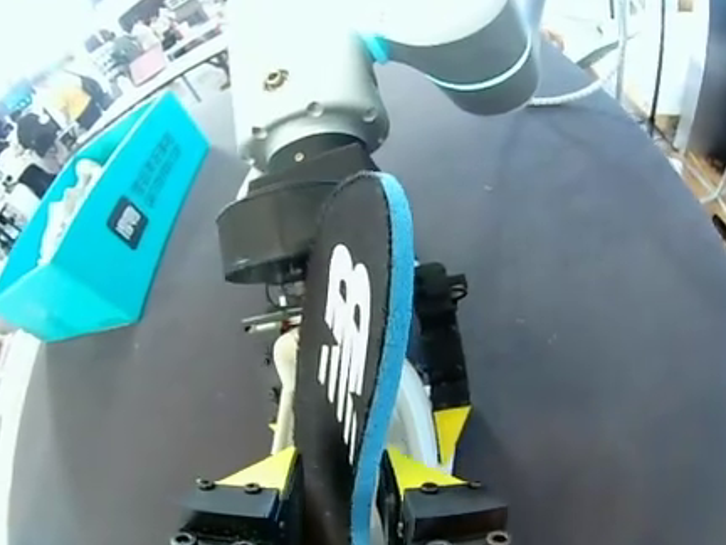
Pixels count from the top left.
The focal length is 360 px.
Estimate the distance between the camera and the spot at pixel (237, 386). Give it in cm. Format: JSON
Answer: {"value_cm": 27.5}
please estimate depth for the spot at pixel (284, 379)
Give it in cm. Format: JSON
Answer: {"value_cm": 15.7}
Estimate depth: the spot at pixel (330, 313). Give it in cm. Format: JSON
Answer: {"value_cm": 10.0}
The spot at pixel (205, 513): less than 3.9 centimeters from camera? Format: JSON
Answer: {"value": false}
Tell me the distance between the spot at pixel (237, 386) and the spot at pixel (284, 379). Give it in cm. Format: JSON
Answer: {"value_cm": 14.4}
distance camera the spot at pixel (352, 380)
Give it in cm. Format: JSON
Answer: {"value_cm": 8.5}
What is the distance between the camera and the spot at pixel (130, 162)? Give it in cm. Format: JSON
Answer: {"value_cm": 38.0}
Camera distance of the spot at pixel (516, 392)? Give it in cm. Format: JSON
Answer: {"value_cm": 21.2}
